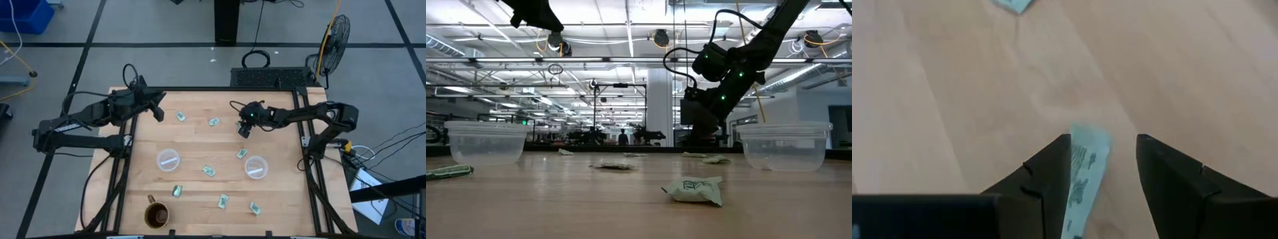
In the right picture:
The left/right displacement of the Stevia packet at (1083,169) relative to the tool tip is 8 millimeters to the left.
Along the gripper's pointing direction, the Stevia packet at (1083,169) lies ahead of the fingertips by 16 millimeters.
